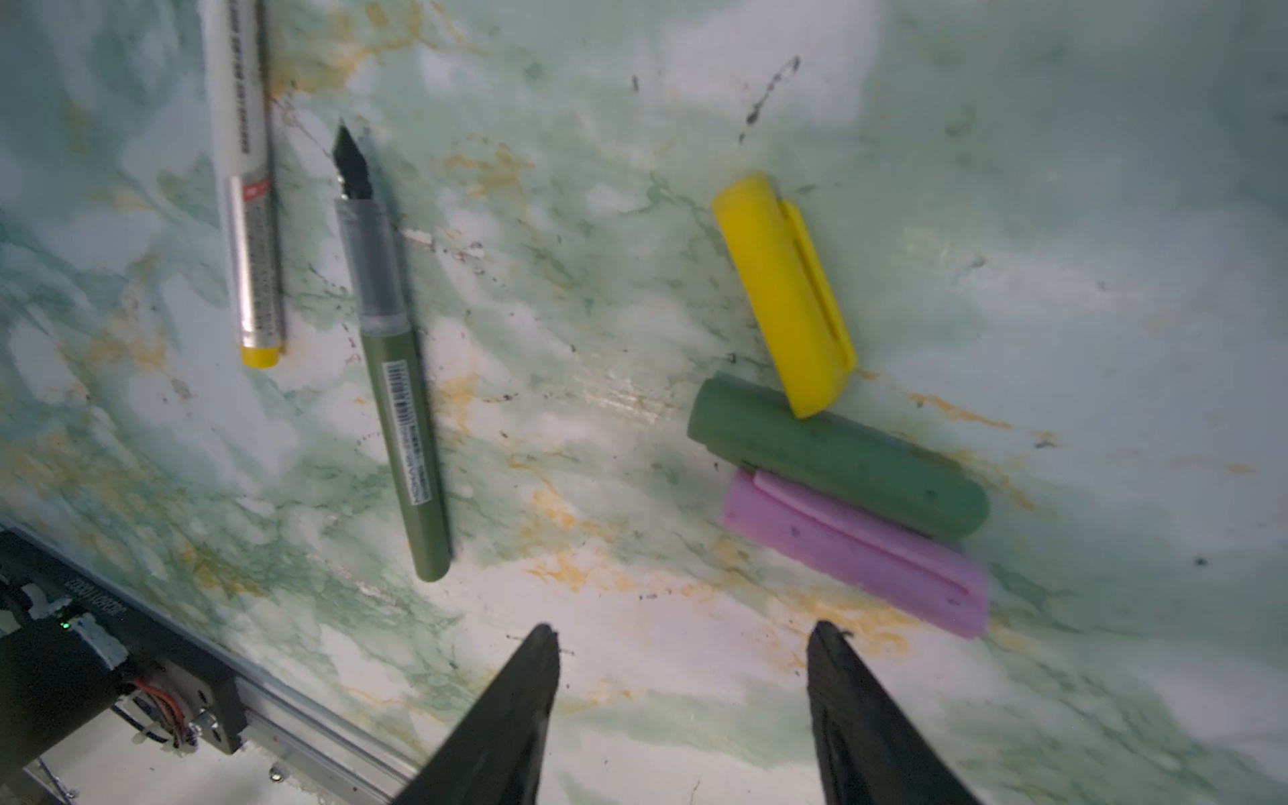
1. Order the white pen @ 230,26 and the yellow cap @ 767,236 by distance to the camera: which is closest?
The nearer one is the yellow cap.
